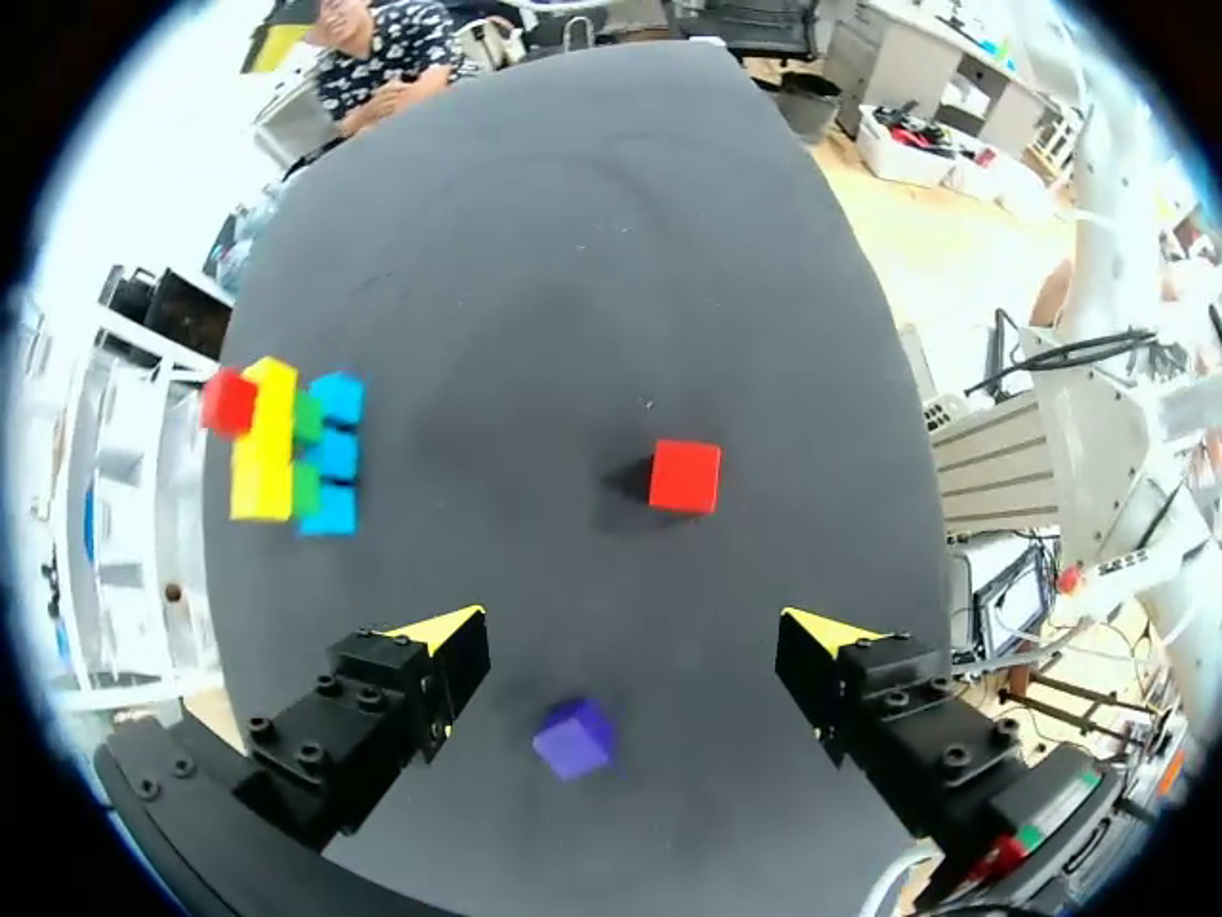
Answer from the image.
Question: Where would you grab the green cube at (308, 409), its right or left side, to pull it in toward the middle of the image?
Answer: right

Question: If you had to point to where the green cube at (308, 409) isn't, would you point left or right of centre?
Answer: right

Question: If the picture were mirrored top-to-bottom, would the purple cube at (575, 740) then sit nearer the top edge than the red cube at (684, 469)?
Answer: yes

